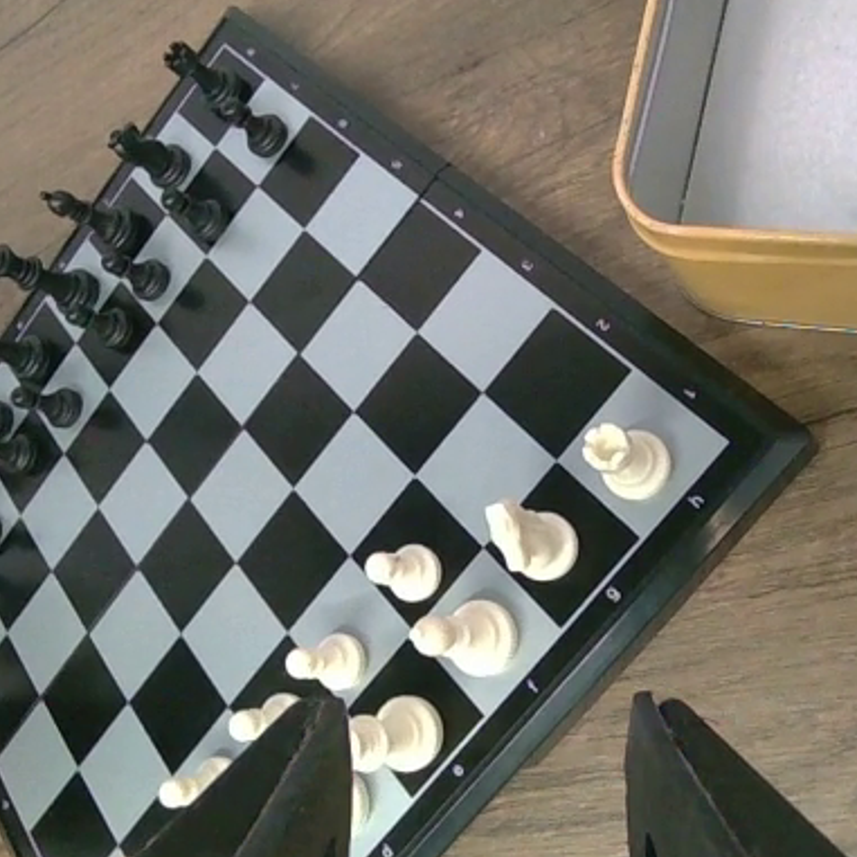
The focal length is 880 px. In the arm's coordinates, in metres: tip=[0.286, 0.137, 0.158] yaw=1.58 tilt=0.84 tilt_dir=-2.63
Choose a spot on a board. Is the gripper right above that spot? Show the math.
Board: pixel (383, 358)
Going straight down, the gripper lands at: (760, 712)
Gap right in the image ≈ -0.101 m
Gap up in the image ≈ 0.104 m
Image right, in the arm's axes = (cos(yaw), sin(yaw)) = (cos(1.58), sin(1.58)) = (-0.009, 1.000)
Image up, in the arm's axes = (-sin(yaw), cos(yaw)) = (-1.000, -0.009)
Move = gap right × image right + gap up × image up = -0.101 × (-0.009, 1.000) + 0.104 × (-1.000, -0.009) = (-0.103, -0.102) m
New position = tip + move = (0.286, 0.137) + (-0.103, -0.102) = (0.183, 0.035) m
Distance to move = √((-0.103)² + (-0.102)²) = 0.145 m
Lined up (within 0.02 m)? 0.145 ≥ 0.02, so no
